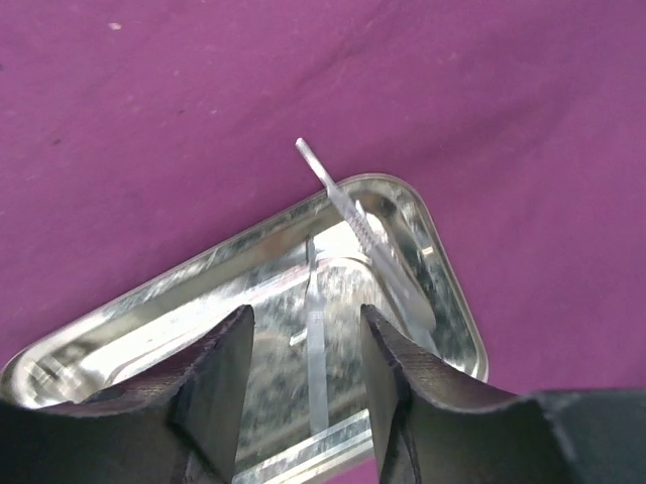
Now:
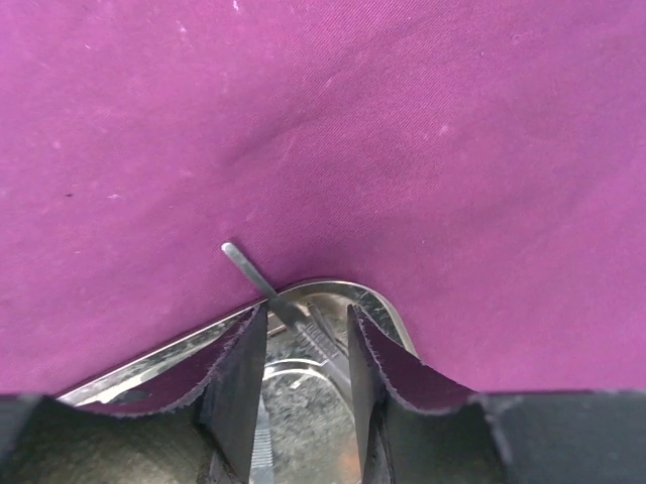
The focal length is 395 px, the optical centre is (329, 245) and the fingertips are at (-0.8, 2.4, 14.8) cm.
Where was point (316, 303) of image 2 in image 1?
[361, 199]
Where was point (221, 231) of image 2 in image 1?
[292, 136]
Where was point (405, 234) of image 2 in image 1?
[427, 137]
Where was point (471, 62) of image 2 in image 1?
[471, 8]
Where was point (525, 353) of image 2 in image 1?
[527, 252]
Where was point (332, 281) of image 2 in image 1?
[374, 177]
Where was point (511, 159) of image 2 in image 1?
[504, 79]
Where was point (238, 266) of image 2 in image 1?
[305, 163]
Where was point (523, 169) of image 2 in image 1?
[514, 87]
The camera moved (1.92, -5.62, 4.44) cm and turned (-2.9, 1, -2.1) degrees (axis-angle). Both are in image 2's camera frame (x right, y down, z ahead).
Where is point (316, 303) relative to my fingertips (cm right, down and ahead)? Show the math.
In image 1: (361, 199)
Lens distortion: small
Without the rotation = (361, 199) rotated by (2.9, -1, 2.1) degrees = (356, 180)
Parallax in y = 180 - 303 = -123 px
Pixels from centre = 180 - 245 = -65 px
Depth = (focal length · move down - pixels from centre · move ahead) / parallax = (395 · (-5.62) - (-65) · 4.44) / (-123) = (-2219.9 - (-288.6)) / (-123) = -1931.3 / (-123) = 15.7 cm
Right of the camera = (x - centre x) · depth / focal length = (316 - 329) · 15.7 / 395 = -0.5 cm
Down from the camera = (y - centre y) · depth / focal length = (303 - 245) · 15.7 / 395 = 2.3 cm
Offset = (right, down, depth) - fingertips = (-0.5, 2.3, 15.7) - (-0.8, 2.4, 14.8) = (0.3, -0.1, 0.9) cm
Would closing now pinch that exact spot? maybe
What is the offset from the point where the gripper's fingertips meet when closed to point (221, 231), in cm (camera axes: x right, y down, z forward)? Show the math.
In image 1: (292, 136)
Lens distortion: small
Without the rotation = (292, 136) rotated by (2.9, -1, 2.1) degrees = (289, 113)
Parallax in y = 113 - 231 = -118 px
Pixels from centre = 113 - 245 = -132 px
Depth = (focal length · move down - pixels from centre · move ahead) / parallax = (395 · (-5.62) - (-132) · 4.44) / (-118) = (-2219.9 - (-586.08)) / (-118) = -1633.82 / (-118) = 13.8 cm
Right of the camera = (x - centre x) · depth / focal length = (221 - 329) · 13.8 / 395 = -3.8 cm
Down from the camera = (y - centre y) · depth / focal length = (231 - 245) · 13.8 / 395 = -0.5 cm
Offset = (right, down, depth) - fingertips = (-3.8, -0.5, 13.8) - (-0.8, 2.4, 14.8) = (-3.0, -2.9, -1.0) cm
Would closing now pinch that exact spot? no
